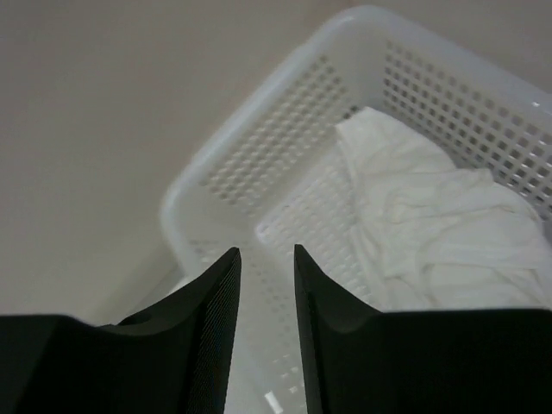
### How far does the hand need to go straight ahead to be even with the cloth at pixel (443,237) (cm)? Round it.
8

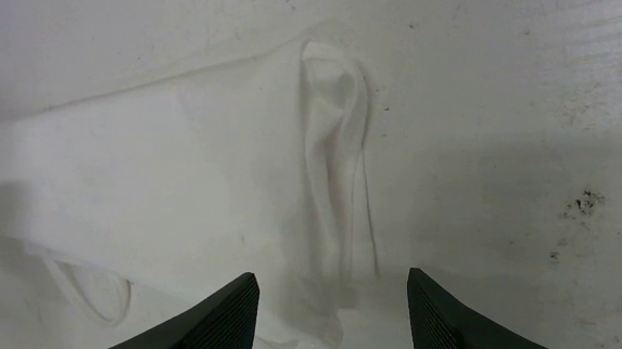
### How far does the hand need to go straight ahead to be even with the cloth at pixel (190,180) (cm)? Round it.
8

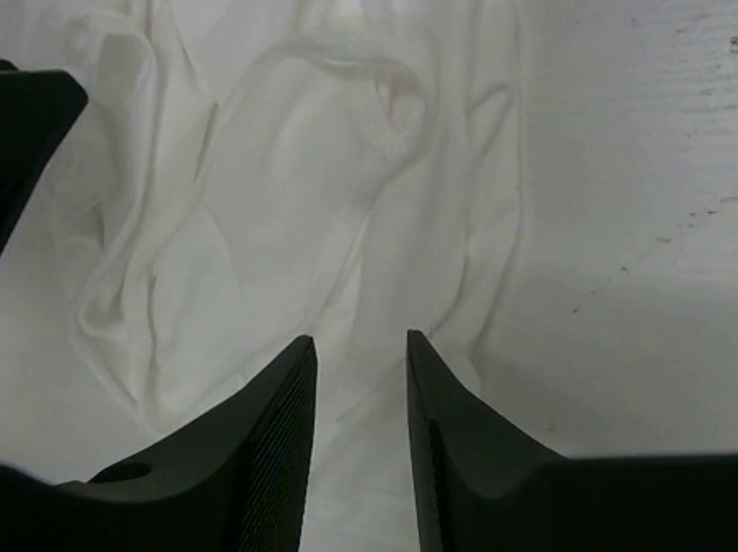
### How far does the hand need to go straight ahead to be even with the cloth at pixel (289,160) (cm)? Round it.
8

